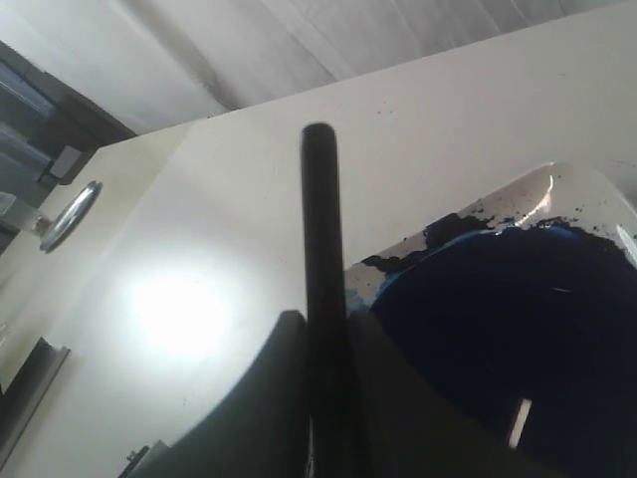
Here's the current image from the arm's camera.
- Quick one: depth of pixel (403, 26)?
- about 70.2 centimeters
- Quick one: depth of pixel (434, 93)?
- about 51.6 centimeters
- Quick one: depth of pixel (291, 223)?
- about 56.7 centimeters
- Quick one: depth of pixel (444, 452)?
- about 6.3 centimeters
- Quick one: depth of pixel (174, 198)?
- about 94.0 centimeters
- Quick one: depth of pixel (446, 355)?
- about 31.5 centimeters
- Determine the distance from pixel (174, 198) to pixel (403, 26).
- about 51.9 centimeters
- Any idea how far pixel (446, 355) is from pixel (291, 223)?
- about 28.8 centimeters
